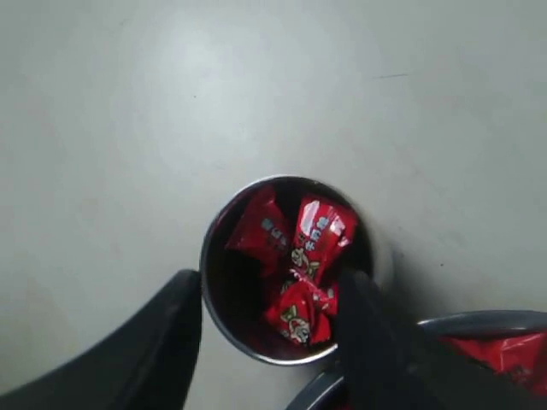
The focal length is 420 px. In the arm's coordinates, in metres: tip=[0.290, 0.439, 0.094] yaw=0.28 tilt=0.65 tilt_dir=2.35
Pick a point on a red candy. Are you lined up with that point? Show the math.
Red candy: at (261, 232)
Going straight down, the gripper lands at: (303, 293)
Gap right in the picture ≈ -0.016 m
Gap up in the picture ≈ 0.022 m
Picture right, in the arm's axes = (cos(yaw), sin(yaw)) = (cos(0.28), sin(0.28)) = (0.961, 0.276)
Picture up, in the arm's axes = (-sin(yaw), cos(yaw)) = (-0.276, 0.961)
Move = gap right · picture right + gap up · picture up = -0.016 · (0.961, 0.276) + 0.022 · (-0.276, 0.961) = (-0.021, 0.017) m
Target = tip + move = (0.290, 0.439) + (-0.021, 0.017) = (0.269, 0.456) m
Distance to move = √((-0.021)² + 0.017²) = 0.027 m
Lined up (within 0.02 m)? 0.027 ≥ 0.02, so no
